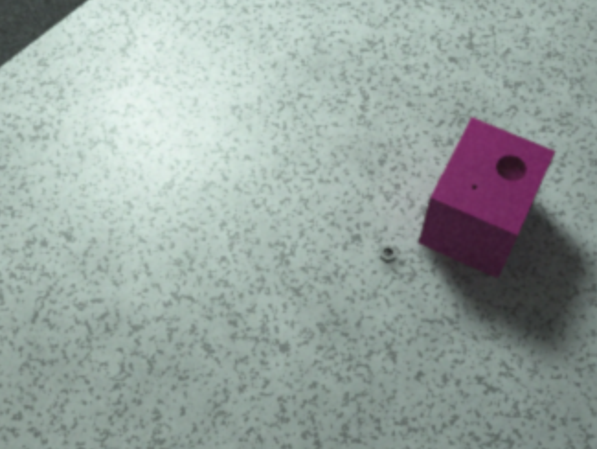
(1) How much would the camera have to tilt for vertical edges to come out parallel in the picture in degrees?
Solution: 62
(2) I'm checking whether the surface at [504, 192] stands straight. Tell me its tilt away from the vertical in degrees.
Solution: 90
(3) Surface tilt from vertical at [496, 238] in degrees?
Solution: 1
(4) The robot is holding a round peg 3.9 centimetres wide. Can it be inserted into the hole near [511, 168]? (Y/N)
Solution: N.
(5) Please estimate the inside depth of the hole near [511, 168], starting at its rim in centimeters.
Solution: 1.3
